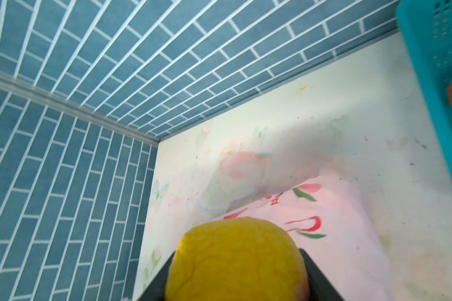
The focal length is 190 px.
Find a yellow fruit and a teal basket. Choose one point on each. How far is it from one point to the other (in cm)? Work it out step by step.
Yellow fruit: at (238, 269), depth ≈ 6.7 cm
Teal basket: at (448, 15), depth ≈ 30.2 cm
Difference across the image ≈ 40.9 cm
Depth difference = 30.2 − 6.7 = 23.5 cm
Distance = √(difference across the image² + depth difference²) = √(40.9² + 23.5²) = 47.2 cm
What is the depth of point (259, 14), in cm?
38.9
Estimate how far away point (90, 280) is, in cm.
61.8
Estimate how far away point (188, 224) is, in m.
0.602
